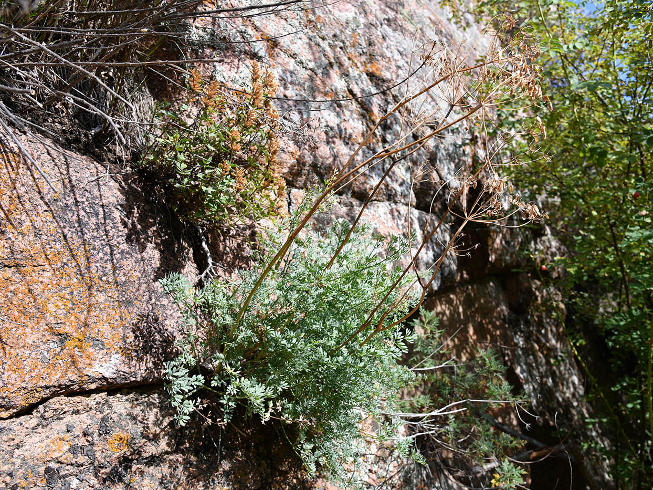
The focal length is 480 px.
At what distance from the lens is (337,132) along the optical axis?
3.01m

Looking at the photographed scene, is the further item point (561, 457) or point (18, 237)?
point (561, 457)

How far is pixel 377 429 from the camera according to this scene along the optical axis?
2616 millimetres

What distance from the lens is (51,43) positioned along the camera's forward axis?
1.96 metres

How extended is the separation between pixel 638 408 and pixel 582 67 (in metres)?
2.68

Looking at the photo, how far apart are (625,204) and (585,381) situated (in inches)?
82.5

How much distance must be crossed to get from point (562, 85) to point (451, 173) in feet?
5.01

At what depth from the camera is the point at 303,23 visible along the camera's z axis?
3123 mm

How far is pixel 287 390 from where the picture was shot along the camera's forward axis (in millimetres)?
2035

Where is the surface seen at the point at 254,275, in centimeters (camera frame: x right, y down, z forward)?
(-30, 13, 199)

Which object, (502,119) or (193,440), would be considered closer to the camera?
(193,440)

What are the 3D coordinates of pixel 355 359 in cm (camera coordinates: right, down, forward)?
(11, 45, 191)

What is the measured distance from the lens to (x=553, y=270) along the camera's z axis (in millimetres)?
4554

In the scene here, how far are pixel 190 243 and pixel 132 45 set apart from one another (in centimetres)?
91

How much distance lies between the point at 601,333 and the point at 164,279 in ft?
12.6

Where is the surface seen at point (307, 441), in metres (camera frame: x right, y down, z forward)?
(-0.08, 0.83, 2.05)

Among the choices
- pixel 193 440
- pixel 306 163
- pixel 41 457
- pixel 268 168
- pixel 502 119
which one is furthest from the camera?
pixel 502 119

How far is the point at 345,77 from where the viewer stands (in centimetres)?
321

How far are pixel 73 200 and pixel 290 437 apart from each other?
1339mm

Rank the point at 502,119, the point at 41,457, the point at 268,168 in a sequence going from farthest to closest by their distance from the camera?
the point at 502,119 > the point at 268,168 > the point at 41,457

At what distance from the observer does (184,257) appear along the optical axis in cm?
217

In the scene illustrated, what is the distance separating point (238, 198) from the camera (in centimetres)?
217

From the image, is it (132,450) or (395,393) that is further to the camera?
(395,393)
